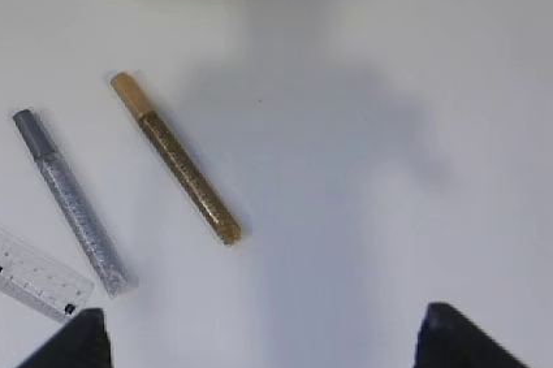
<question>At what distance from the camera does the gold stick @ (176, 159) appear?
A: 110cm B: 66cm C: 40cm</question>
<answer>C</answer>
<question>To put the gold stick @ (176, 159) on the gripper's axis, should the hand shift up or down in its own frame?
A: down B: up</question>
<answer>A</answer>
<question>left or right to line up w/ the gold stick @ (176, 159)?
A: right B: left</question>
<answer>B</answer>
